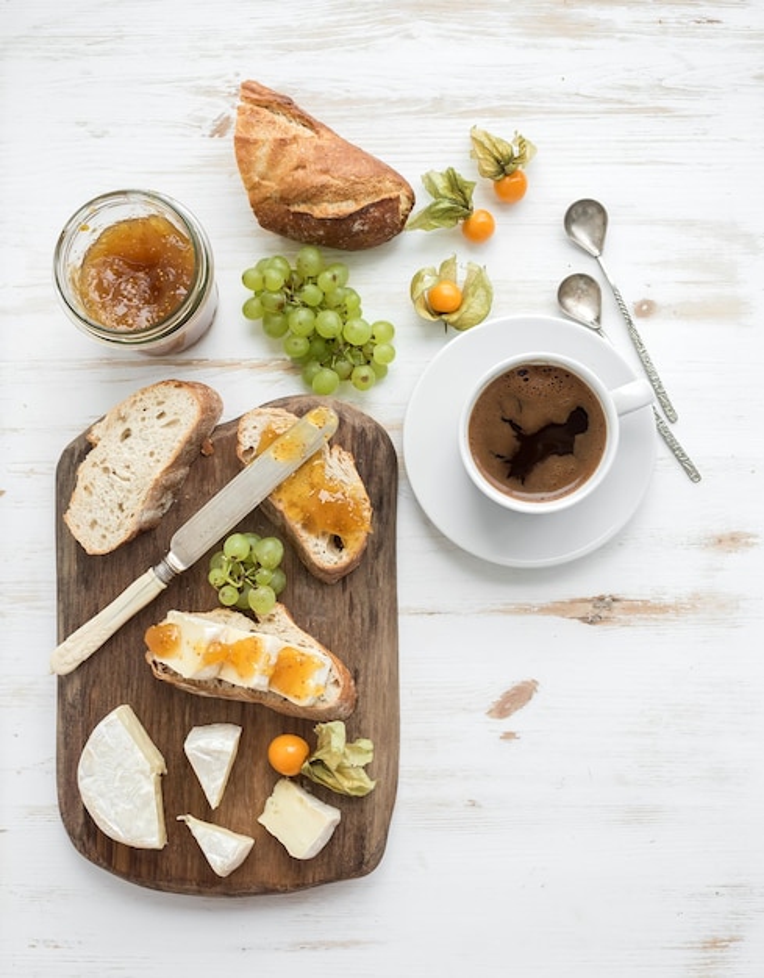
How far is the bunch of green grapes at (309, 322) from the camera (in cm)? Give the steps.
Opposite edges: (260, 259), (373, 386)
Real size: about 10.0 cm
Size in the image = sqrt((373 - 260)^2 + (386 - 259)^2) = 170 px
Focal length: about 1120 px
Depth = focal length * real size / size in the image = 1120 * 10.0 / 170 = 65.9 cm
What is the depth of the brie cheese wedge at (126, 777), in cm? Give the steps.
Opposite edges: (124, 704), (126, 846)
Real size: about 8.2 cm
Size in the image = sqrt((126 - 124)^2 + (846 - 704)^2) = 142 px
Depth = focal length * real size / size in the image = 1120 * 8.2 / 142 = 64.7 cm
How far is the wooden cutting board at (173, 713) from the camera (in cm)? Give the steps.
Opposite edges: (229, 421), (226, 896)
Real size: about 28.0 cm
Size in the image = sqrt((229 - 226)^2 + (896 - 421)^2) = 475 px
Depth = focal length * real size / size in the image = 1120 * 28.0 / 475 = 66.0 cm
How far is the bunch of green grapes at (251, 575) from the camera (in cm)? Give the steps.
Opposite edges: (255, 534), (255, 616)
Real size: about 4.7 cm
Size in the image = 616 - 534 = 82 px
Depth = focal length * real size / size in the image = 1120 * 4.7 / 82 = 64.2 cm
